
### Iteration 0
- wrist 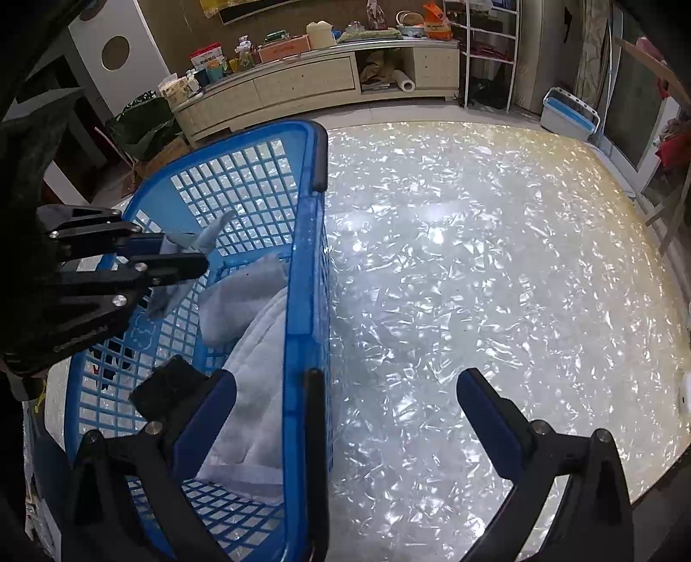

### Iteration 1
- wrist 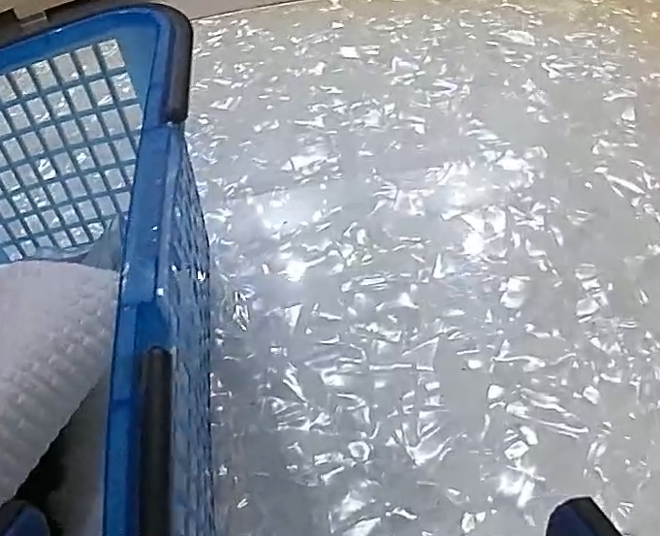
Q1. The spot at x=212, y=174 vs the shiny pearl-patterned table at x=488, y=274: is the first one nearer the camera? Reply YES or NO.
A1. NO

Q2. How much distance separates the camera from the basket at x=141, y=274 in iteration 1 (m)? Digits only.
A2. 0.136

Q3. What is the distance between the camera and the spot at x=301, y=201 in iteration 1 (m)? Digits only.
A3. 0.331

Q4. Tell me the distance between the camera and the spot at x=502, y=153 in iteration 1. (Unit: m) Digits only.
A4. 0.336

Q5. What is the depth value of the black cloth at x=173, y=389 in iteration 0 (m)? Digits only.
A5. 0.173

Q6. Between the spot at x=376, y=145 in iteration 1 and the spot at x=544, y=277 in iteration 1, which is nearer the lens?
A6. spot at x=544, y=277 in iteration 1

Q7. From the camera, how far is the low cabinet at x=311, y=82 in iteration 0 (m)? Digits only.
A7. 1.108

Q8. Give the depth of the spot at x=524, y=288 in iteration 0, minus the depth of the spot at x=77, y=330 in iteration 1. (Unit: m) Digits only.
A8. 0.051

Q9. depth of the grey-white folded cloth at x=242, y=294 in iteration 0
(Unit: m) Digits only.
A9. 0.220

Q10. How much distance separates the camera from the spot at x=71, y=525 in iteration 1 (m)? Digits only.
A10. 0.160

